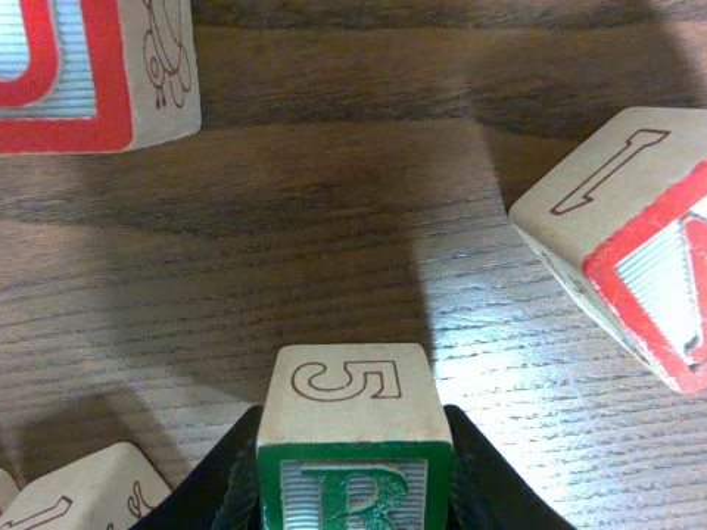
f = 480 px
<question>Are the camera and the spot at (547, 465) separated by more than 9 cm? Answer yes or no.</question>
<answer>yes</answer>
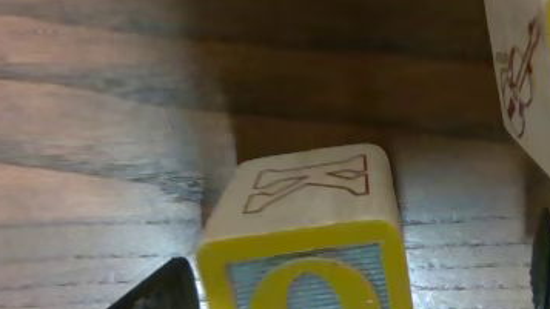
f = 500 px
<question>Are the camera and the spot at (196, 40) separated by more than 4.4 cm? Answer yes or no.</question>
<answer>yes</answer>
